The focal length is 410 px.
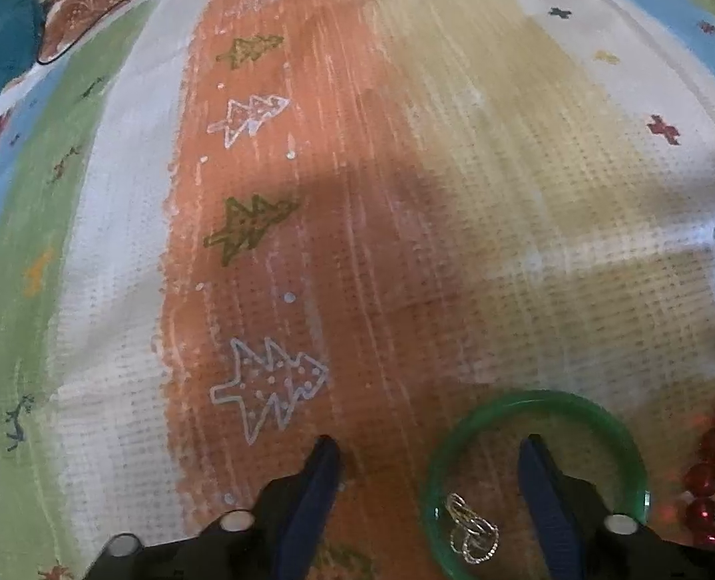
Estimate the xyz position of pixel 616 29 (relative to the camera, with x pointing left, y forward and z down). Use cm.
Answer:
(-15.0, 18.3, -17.5)

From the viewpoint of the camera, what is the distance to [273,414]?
0.426 ft

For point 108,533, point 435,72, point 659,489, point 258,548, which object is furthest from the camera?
point 435,72

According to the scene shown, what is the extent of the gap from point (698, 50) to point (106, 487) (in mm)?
413

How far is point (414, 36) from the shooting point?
0.196 m

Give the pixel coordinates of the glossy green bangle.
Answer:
(615, 432)

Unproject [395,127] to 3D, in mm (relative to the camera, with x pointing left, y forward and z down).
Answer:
(-14, 168, -71)

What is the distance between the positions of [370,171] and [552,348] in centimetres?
9.7

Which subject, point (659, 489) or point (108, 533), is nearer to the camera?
point (659, 489)

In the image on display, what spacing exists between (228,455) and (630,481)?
0.438 ft

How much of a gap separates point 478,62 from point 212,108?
0.456ft

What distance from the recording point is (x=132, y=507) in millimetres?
122

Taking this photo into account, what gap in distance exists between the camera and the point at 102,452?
0.435 feet

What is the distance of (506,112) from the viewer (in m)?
0.161

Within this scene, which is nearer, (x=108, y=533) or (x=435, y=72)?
(x=108, y=533)

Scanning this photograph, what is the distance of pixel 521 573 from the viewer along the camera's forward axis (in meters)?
0.096

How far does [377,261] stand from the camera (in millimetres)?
143

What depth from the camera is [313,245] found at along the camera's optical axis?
0.495 feet
